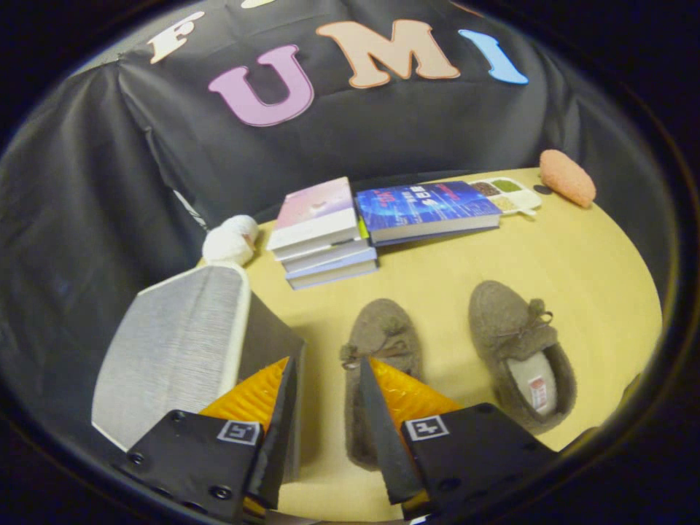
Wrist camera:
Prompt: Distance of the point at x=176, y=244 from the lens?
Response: approximately 68.9 cm

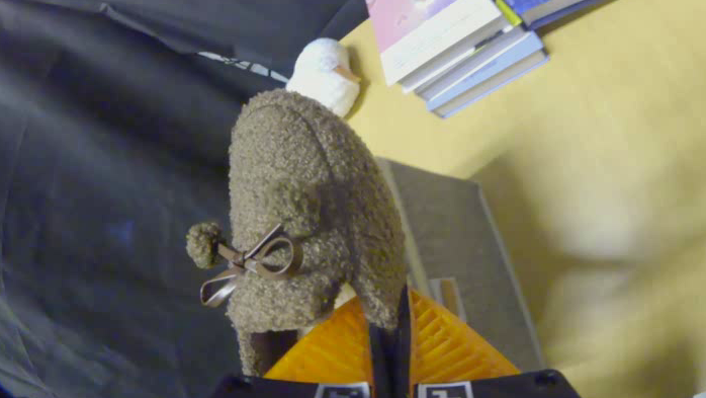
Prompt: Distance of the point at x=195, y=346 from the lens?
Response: approximately 56.9 cm

